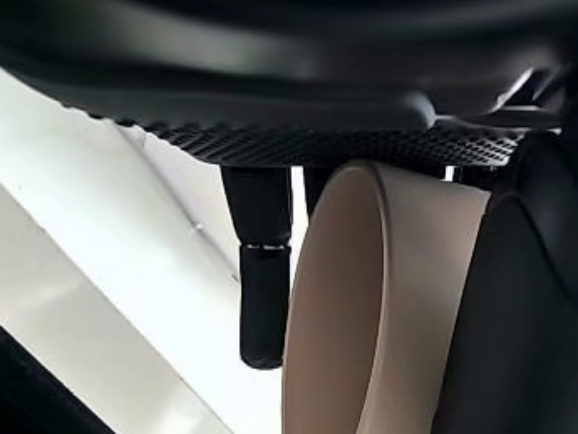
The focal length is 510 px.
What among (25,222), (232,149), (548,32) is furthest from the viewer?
(25,222)

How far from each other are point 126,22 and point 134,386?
232mm

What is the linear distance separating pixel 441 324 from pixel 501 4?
56 millimetres

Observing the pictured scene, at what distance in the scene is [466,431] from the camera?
0.069 m

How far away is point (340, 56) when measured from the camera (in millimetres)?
51

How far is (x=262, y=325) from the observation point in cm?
16.7

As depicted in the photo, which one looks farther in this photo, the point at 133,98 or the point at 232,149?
the point at 232,149

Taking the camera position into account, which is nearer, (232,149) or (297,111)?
(297,111)

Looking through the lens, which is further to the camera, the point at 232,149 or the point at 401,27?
the point at 232,149

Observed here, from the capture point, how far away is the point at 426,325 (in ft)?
0.277

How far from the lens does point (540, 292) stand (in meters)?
0.056

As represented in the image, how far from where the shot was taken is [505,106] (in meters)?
0.070

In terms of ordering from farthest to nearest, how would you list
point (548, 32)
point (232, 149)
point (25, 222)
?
point (25, 222) > point (232, 149) > point (548, 32)

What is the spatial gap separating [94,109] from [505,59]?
0.157 feet

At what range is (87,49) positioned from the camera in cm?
5.7

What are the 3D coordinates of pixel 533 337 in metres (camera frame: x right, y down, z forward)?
(0.030, 0.015, 0.057)

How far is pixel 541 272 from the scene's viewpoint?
5.6 cm

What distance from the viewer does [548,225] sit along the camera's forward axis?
0.056 meters

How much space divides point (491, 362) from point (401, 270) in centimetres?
2.5

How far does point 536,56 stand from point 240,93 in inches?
1.21

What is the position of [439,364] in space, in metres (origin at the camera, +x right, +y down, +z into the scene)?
(0.026, 0.026, 0.084)

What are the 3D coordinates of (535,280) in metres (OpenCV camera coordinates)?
(0.030, 0.008, 0.057)
